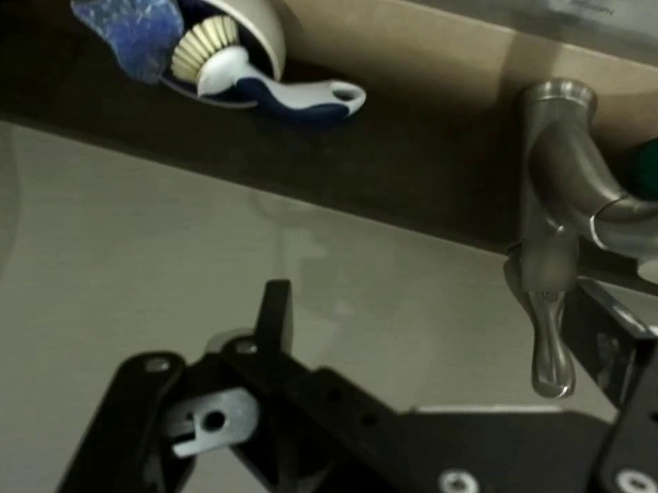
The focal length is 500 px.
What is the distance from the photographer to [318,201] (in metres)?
0.467

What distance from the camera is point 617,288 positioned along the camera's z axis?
1.535ft

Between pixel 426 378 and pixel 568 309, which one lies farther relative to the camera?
pixel 426 378

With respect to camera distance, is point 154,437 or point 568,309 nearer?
point 154,437

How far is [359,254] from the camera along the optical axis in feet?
1.506

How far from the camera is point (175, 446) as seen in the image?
106mm

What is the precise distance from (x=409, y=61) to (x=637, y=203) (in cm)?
22.1

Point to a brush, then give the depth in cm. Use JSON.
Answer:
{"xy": [277, 89], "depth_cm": 39.9}

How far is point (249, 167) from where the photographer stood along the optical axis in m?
0.466

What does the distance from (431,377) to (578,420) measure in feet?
1.157

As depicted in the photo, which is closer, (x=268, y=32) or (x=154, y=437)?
(x=154, y=437)

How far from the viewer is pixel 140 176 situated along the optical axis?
18.16 inches

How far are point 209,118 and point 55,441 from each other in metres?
0.301

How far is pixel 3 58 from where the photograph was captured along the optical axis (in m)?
0.470

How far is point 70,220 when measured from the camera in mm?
444

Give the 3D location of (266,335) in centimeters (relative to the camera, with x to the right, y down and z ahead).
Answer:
(-1.6, 2.2, 12.4)

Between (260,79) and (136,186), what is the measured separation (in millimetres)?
157

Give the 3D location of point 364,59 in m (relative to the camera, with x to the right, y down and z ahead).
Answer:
(0.030, -0.155, 0.418)
